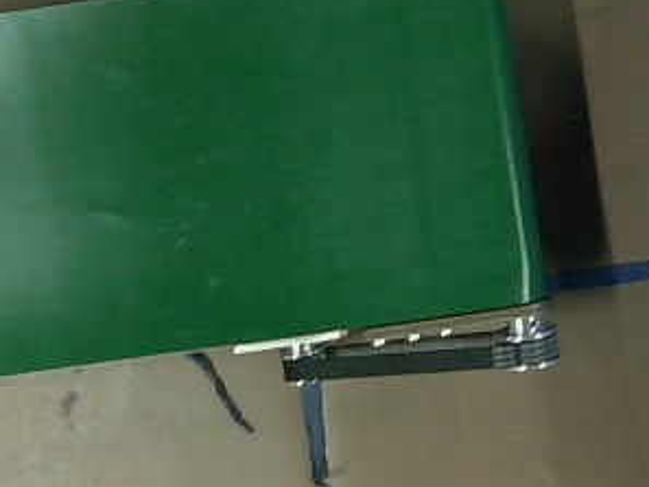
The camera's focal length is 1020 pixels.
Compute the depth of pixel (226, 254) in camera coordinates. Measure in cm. I'd estimate 43.4 centimetres.
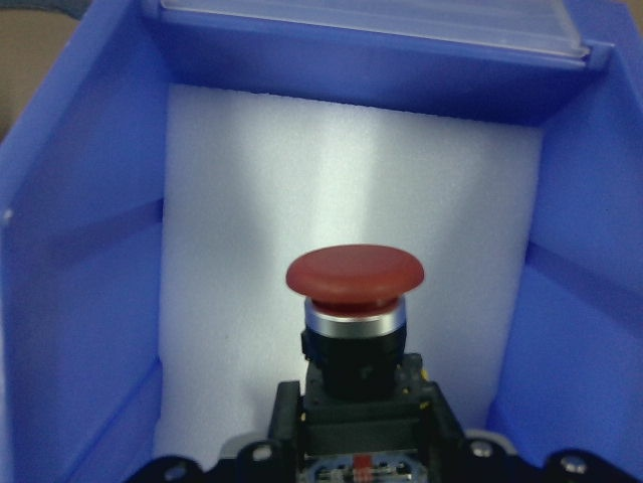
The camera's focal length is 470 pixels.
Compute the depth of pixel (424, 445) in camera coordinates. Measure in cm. I'd estimate 12.0 centimetres.
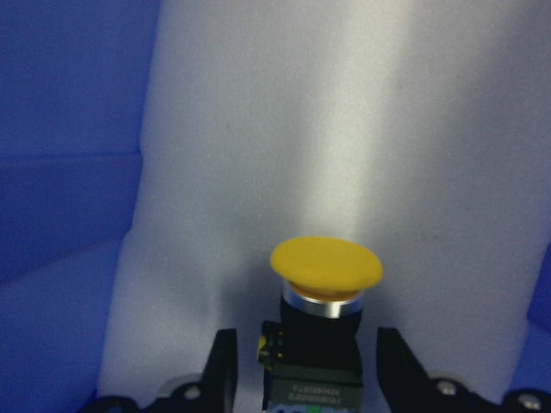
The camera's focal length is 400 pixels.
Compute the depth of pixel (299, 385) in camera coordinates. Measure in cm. I'd estimate 13.8 centimetres.
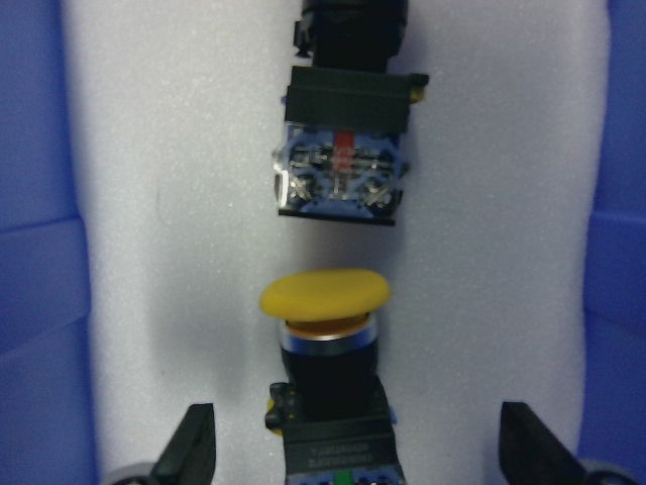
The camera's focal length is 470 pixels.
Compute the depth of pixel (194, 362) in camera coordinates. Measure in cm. I'd estimate 16.3 centimetres.
